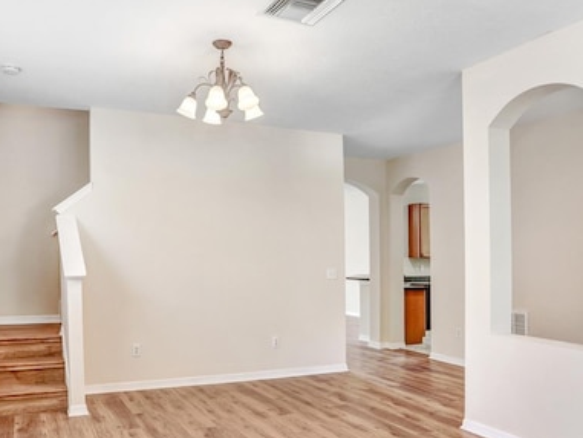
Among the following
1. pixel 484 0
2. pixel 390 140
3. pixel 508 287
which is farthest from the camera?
pixel 390 140

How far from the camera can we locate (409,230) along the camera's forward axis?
7636 millimetres

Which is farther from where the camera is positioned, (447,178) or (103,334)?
(447,178)

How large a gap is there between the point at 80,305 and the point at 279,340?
2276 millimetres

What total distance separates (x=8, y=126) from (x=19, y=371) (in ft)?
8.84

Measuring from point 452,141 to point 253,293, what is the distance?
3.01 metres

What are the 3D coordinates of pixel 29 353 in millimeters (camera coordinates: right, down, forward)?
(-2317, 1184, 4027)

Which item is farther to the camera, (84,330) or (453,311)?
(453,311)

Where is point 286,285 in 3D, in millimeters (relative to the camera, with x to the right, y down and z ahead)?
(-64, 739, 5394)

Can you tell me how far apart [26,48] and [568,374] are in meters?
3.95

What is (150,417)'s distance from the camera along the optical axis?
370 centimetres

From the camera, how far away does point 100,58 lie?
3378mm

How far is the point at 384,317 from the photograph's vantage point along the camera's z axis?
7.05 metres

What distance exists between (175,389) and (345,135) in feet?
11.1

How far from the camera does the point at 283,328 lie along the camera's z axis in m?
5.33

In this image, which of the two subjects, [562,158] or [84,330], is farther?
[562,158]

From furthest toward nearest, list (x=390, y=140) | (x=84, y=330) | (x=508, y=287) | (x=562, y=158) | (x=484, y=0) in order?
(x=390, y=140) > (x=562, y=158) > (x=84, y=330) > (x=508, y=287) > (x=484, y=0)

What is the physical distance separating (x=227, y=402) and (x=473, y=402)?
197 centimetres

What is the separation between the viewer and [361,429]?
3.62 metres

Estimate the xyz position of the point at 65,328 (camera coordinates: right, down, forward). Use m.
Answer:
(-1.98, 0.95, 4.02)

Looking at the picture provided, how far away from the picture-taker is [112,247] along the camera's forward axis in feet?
14.7

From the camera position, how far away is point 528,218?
5399 millimetres

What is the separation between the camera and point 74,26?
289 centimetres
